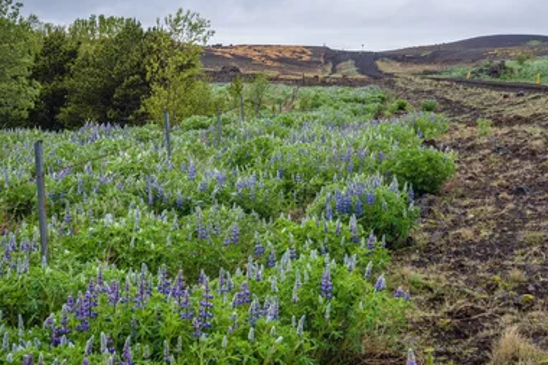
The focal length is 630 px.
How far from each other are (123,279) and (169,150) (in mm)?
6335

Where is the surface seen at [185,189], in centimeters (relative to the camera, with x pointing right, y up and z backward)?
(-121, -10, -883)

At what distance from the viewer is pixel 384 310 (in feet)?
16.6

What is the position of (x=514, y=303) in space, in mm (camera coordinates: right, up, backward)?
(2386, -1206, -6113)

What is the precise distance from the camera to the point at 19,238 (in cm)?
694

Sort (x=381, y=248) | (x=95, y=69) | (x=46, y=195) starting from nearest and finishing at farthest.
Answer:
(x=381, y=248)
(x=46, y=195)
(x=95, y=69)

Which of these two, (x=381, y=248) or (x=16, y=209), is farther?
(x=16, y=209)

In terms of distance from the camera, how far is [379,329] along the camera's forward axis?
18.3ft

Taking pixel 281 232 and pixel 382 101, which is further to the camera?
pixel 382 101

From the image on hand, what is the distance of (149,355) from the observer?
3.83m

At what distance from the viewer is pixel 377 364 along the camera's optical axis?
4961 mm

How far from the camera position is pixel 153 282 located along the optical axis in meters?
5.27

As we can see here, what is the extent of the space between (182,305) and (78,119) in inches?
1033

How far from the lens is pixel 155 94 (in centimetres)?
2460

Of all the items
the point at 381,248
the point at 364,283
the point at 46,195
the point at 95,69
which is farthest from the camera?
the point at 95,69

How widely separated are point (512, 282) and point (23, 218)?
19.0ft

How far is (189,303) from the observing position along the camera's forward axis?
14.0 ft

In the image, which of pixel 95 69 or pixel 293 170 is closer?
pixel 293 170

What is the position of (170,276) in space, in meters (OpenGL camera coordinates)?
(-0.97, -0.89, -6.10)

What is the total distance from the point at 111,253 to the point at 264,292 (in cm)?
190

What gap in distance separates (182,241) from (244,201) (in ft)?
7.85

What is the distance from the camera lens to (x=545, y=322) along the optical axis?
5.56 metres

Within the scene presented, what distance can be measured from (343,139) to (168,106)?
1183 cm
